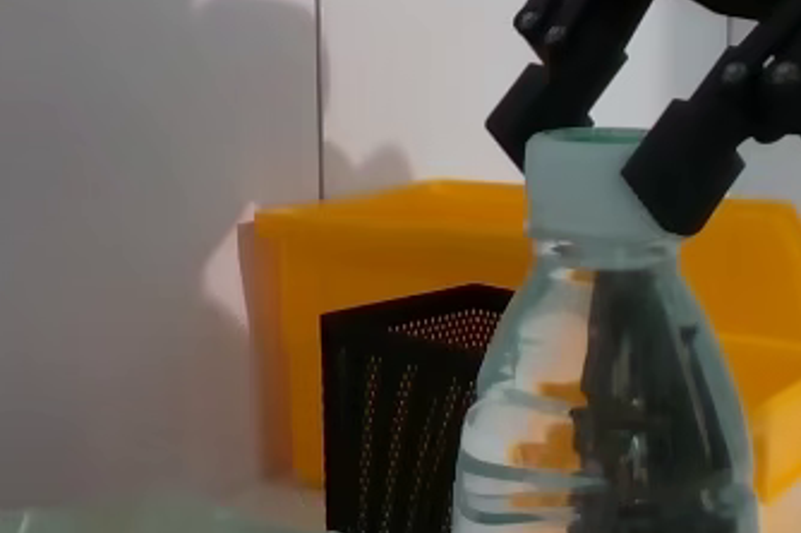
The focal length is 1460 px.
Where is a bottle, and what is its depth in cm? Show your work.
Location: (605, 507)
Endpoints: (464, 433), (744, 433)
Size in pixels = 744 - 464 = 280 px
Real size ≈ 5.2 cm
Distance = focal length · real size / size in pixels = 1460 · 5.2 / 280 = 27.1 cm
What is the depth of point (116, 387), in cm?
57.5
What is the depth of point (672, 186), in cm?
27.0
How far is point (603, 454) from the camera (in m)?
0.263
